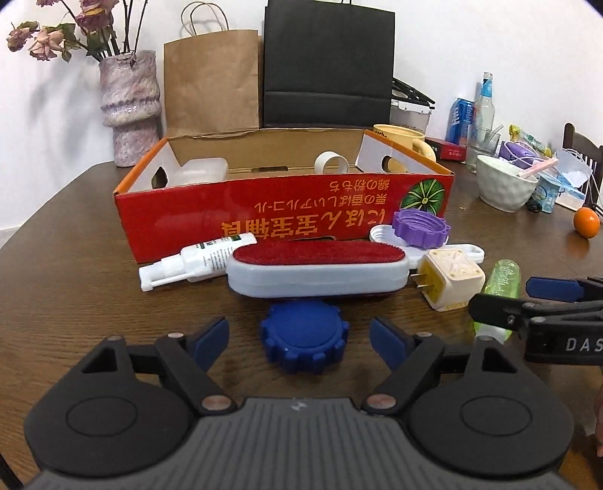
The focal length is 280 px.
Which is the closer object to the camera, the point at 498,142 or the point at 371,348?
the point at 371,348

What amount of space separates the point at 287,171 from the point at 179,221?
25.5cm

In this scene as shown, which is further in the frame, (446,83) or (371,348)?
(446,83)

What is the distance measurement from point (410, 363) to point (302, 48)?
0.534m

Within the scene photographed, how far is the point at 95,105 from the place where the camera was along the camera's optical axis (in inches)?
18.95

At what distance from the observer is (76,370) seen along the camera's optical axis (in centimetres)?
6.2

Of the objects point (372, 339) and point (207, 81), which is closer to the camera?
point (372, 339)

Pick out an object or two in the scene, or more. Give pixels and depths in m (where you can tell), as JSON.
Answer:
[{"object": "white plastic container", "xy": [200, 170], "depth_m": 0.313}, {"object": "brown paper bag", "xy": [211, 83], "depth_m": 0.468}, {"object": "purple toothed ring cap", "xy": [420, 228]}, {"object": "green label", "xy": [196, 260], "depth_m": 0.201}, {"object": "cream square plug adapter", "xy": [450, 279], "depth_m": 0.180}, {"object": "dark brown wooden table", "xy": [75, 287], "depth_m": 0.199}]

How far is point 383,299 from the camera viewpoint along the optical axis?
20.8cm

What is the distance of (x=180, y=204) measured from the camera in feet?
0.689

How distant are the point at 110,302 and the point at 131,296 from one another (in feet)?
0.066

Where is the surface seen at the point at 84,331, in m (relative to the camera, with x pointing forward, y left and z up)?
(0.162, 0.164, -0.061)

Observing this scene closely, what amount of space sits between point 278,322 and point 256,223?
0.102 meters

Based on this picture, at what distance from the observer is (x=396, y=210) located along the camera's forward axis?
0.267 meters

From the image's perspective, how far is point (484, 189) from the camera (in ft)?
1.260

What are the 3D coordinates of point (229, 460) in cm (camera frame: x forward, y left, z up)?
(4.1, 1.3, -3.9)

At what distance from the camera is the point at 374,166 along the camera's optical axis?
0.417 meters

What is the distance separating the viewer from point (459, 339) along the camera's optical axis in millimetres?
174
